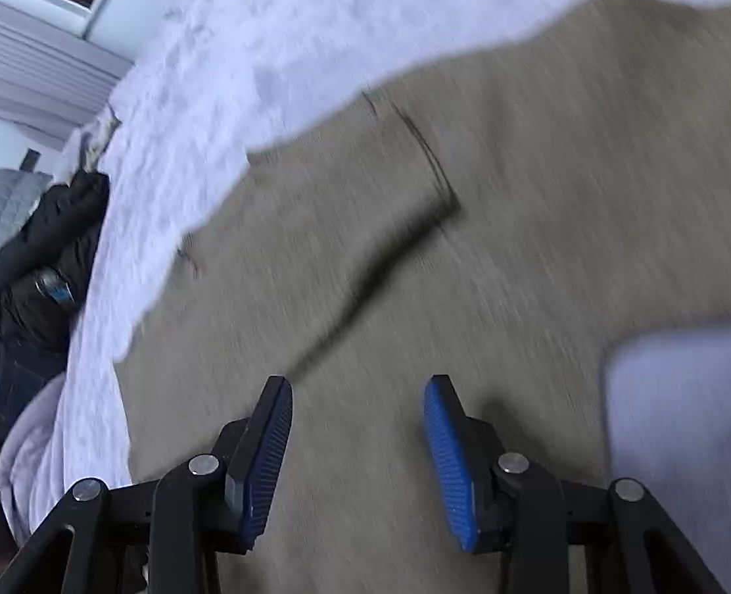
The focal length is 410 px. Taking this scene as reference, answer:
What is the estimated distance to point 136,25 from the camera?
137.6cm

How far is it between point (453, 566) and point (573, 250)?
0.424 feet

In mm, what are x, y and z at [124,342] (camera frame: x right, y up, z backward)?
(-311, -61, -457)

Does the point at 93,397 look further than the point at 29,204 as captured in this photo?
No

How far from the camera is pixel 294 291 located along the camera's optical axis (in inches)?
8.78

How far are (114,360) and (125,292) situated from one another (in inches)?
3.76

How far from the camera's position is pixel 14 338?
1.991 ft

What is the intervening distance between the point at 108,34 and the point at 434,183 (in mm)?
2157

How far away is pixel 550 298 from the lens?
138 mm

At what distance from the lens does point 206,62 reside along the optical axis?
18.67 inches

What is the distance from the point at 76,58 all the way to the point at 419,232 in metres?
2.19

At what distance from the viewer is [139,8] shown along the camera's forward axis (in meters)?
1.29

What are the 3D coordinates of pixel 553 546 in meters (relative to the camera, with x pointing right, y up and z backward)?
(0.033, -0.044, -0.055)

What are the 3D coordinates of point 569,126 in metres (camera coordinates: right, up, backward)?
(0.085, 0.070, -0.142)

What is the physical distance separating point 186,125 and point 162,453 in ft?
1.28

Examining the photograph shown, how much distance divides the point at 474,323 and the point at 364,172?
3.98 inches

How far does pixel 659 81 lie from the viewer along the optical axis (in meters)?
0.12

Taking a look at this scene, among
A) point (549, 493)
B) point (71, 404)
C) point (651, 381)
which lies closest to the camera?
point (549, 493)

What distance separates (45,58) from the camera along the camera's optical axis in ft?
4.16

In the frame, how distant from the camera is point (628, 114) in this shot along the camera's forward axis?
4.88 inches

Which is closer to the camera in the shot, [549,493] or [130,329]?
[549,493]

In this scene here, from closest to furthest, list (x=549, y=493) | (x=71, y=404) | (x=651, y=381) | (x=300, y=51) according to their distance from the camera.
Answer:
(x=549, y=493), (x=651, y=381), (x=300, y=51), (x=71, y=404)

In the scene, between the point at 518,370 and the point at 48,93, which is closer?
the point at 518,370
